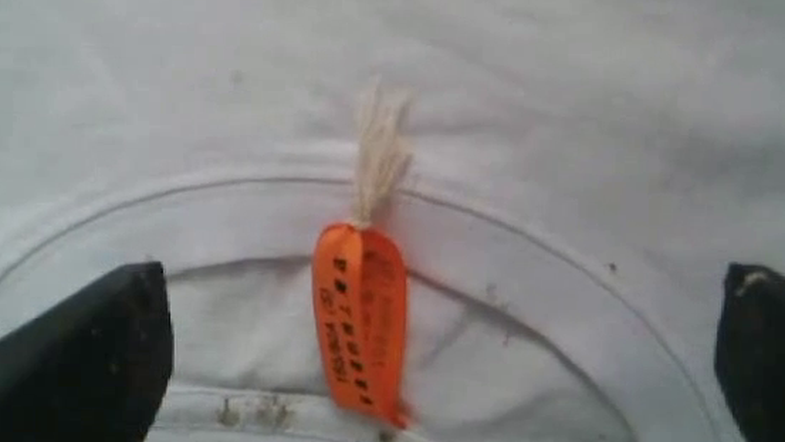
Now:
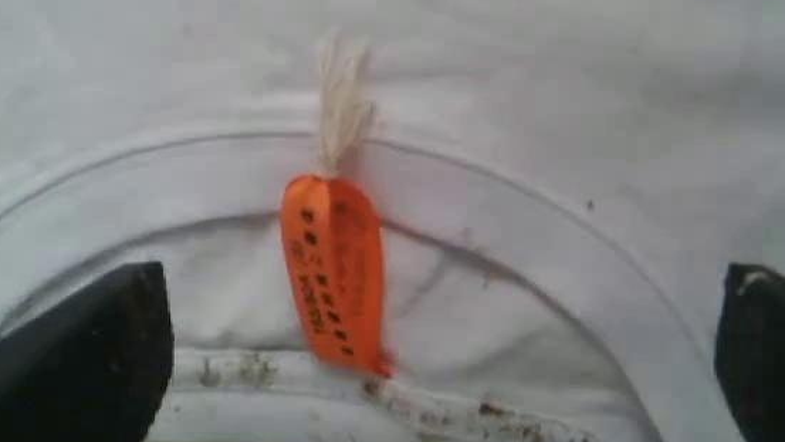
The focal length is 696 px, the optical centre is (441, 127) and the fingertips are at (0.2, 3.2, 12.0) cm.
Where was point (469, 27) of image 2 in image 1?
[506, 85]
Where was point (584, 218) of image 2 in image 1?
[606, 280]
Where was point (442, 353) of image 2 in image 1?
[459, 407]
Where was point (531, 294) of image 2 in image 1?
[551, 354]
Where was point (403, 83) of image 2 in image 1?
[440, 136]
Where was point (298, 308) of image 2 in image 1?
[322, 354]
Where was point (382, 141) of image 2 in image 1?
[416, 192]
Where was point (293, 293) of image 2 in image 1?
[318, 339]
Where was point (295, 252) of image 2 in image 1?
[324, 299]
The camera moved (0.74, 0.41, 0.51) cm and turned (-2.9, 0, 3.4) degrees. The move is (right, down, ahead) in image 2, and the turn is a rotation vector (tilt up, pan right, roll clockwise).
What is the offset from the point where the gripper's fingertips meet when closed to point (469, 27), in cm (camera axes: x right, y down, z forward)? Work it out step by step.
Same point in image 1: (506, 85)
Lens distortion: small
Without the rotation = (506, 85) rotated by (2.9, 0, -3.4) degrees = (503, 46)
Shift in x = 503 - 469 = 34 px
Pixels from centre = 503 - 441 = 62 px
Depth = (focal length * move right - pixels from centre * move ahead) / shift = (696 * 0.74 - 62 * 0.51) / 34 = (515.04 - 31.62) / 34 = 483.42 / 34 = 14.2 cm
Right of the camera = (x - centre x) * depth / focal length = (469 - 441) * 14.2 / 696 = 0.6 cm
Down from the camera = (y - centre y) * depth / focal length = (27 - 127) * 14.2 / 696 = -2.0 cm
Offset = (right, down, depth) - fingertips = (0.6, -2.0, 14.2) - (0.2, 3.2, 12.0) = (0.4, -5.2, 2.2) cm
Is that point where the fingertips would close? no
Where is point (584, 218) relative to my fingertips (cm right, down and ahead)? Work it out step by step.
Same point in image 1: (606, 280)
Lens distortion: small
Without the rotation = (606, 280) rotated by (2.9, 0, -3.4) degrees = (612, 234)
Shift in x = 612 - 584 = 28 px
Pixels from centre = 612 - 441 = 171 px
Depth = (focal length * move right - pixels from centre * move ahead) / shift = (696 * 0.74 - 171 * 0.51) / 28 = (515.04 - 87.21) / 28 = 427.83 / 28 = 15.3 cm
Right of the camera = (x - centre x) * depth / focal length = (584 - 441) * 15.3 / 696 = 3.1 cm
Down from the camera = (y - centre y) * depth / focal length = (218 - 127) * 15.3 / 696 = 2.0 cm
Offset = (right, down, depth) - fingertips = (3.1, 2.0, 15.3) - (0.2, 3.2, 12.0) = (2.9, -1.2, 3.3) cm
Is that point where the fingertips would close? no
